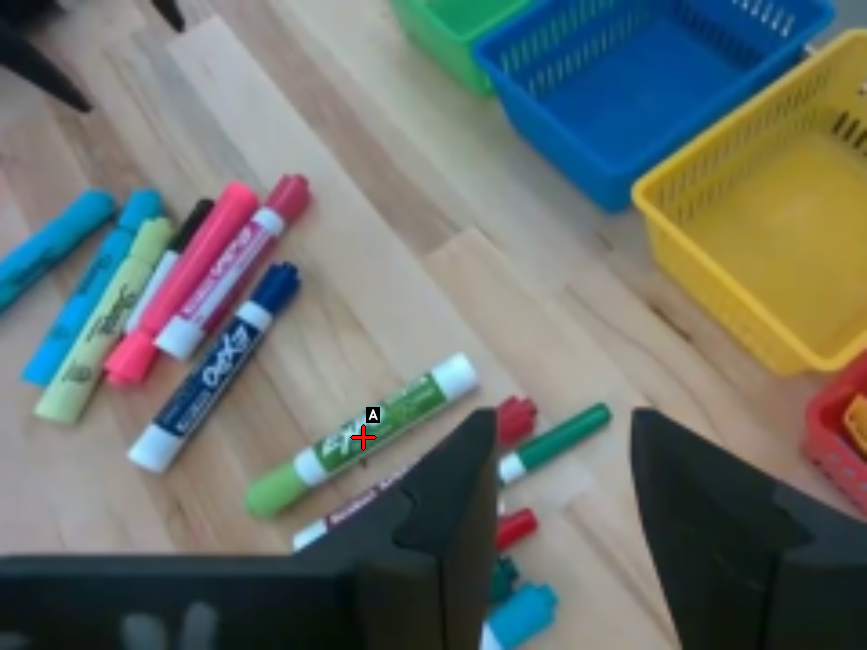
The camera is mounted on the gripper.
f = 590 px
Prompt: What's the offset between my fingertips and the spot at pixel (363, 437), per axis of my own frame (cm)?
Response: 7.8 centimetres left / 8.6 centimetres down / 13.8 centimetres forward

